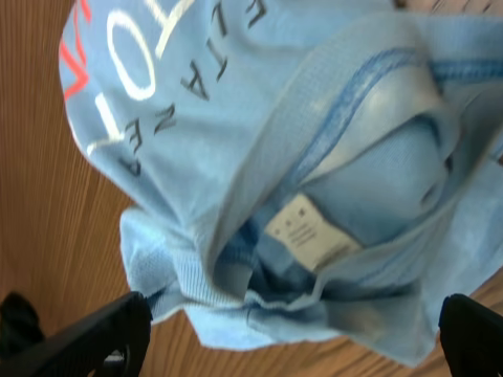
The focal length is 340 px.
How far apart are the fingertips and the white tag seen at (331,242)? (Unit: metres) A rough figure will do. Around 0.04 metres
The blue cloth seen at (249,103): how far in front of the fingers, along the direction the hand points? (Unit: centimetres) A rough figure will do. Around 5 centimetres
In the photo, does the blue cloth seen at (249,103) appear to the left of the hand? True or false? True
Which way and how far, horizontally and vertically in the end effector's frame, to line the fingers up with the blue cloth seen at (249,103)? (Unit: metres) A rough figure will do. 0.02 metres to the left / 0.05 metres up
